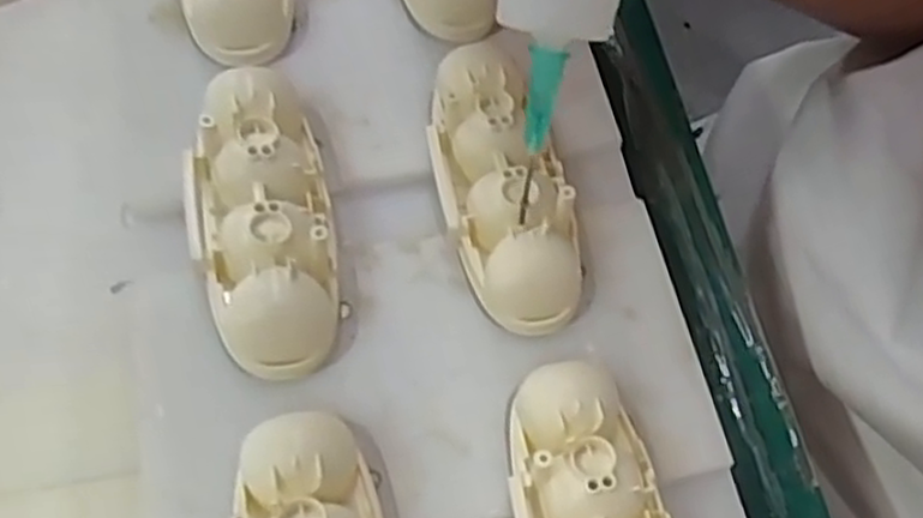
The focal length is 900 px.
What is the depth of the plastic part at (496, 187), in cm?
17.5
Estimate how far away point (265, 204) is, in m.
0.160
